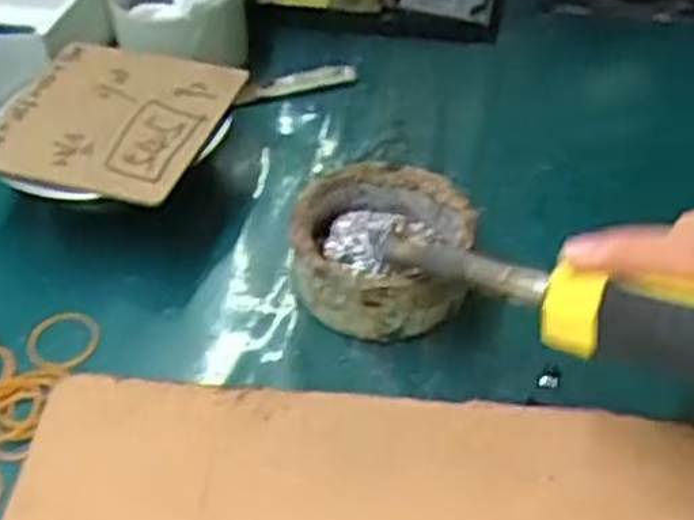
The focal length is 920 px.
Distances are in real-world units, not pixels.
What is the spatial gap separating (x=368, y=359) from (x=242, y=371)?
5.7 cm

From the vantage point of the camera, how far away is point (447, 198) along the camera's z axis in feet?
1.46

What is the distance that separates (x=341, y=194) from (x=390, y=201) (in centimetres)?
2.5

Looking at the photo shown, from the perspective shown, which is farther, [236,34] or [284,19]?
[284,19]

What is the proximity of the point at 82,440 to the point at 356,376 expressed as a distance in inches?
4.80

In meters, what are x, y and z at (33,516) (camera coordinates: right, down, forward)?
(-0.116, 0.095, 0.335)

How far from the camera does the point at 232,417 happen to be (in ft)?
1.20

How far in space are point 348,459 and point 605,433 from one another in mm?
99

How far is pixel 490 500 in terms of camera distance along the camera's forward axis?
33.7 centimetres

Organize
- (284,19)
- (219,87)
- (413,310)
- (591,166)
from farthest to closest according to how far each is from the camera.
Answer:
(284,19) → (591,166) → (219,87) → (413,310)

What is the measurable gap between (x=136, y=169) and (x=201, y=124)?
45mm

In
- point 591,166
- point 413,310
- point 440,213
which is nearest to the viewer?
point 413,310

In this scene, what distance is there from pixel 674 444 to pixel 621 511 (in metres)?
0.04

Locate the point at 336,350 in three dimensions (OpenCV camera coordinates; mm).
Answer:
(-5, 41, 419)

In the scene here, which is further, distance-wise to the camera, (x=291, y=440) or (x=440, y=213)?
(x=440, y=213)

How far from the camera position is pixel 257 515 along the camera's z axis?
333mm

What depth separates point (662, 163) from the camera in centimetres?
61.8

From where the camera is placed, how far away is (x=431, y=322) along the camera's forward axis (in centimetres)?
41.2

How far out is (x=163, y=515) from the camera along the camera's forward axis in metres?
0.33

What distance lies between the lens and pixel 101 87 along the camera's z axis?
0.50 m

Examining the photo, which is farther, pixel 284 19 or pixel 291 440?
pixel 284 19

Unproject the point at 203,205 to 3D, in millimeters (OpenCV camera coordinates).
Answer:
(-74, -28, 471)

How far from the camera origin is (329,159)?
55.0 cm
